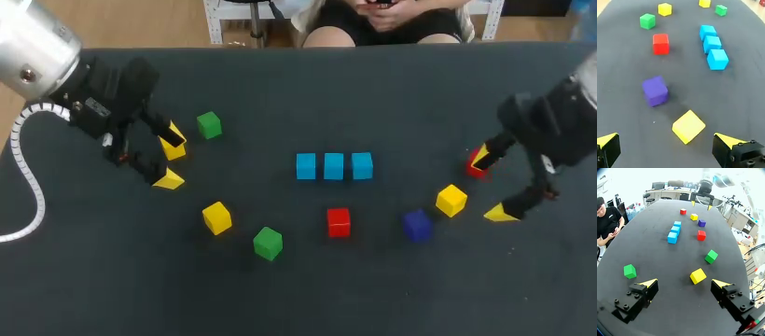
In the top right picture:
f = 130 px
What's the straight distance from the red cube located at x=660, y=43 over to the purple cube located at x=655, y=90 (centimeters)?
10.4cm

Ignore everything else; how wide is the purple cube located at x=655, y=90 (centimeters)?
3.3cm

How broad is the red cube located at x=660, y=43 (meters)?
0.030m

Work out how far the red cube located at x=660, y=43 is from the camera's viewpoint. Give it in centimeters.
23.4cm

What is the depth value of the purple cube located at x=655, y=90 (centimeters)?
18.0cm

